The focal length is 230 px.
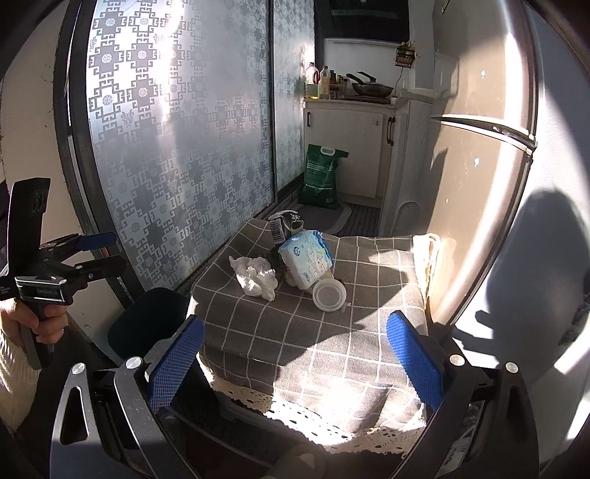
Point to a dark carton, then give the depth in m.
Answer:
(282,227), 0.276 m

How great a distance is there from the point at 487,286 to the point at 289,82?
148.1 centimetres

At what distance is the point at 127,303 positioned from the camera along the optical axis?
0.49 metres

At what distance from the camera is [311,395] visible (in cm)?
21.1

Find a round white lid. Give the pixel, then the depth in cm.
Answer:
(329,295), 26.3 cm

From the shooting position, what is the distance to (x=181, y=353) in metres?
0.08

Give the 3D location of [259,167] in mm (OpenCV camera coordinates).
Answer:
(-175, -393, 1046)

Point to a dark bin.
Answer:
(148, 324)

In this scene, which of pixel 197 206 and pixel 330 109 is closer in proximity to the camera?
pixel 197 206

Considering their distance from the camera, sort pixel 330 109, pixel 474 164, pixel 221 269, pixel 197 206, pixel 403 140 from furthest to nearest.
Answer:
pixel 330 109 → pixel 197 206 → pixel 403 140 → pixel 221 269 → pixel 474 164

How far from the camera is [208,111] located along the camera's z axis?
63.3cm

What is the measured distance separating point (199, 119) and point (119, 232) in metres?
0.44

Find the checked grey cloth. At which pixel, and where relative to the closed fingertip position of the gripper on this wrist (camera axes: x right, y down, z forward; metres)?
[332,339], offset (0.036, 0.054, 0.081)

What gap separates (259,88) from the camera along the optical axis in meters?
0.85

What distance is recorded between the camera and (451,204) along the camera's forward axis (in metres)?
0.24

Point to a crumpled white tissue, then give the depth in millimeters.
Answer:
(256, 277), 265 millimeters

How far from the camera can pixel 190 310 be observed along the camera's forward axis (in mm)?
251

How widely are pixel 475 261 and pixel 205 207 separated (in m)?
0.80

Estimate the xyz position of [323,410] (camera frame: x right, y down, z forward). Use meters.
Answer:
(0.031, 0.178, 0.201)

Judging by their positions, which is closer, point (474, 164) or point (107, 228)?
point (474, 164)

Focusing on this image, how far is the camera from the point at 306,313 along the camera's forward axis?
0.25 m

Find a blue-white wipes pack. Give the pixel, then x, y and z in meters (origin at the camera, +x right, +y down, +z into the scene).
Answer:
[308,260], at (0.016, 0.014, 0.269)

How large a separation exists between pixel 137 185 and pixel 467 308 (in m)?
0.72
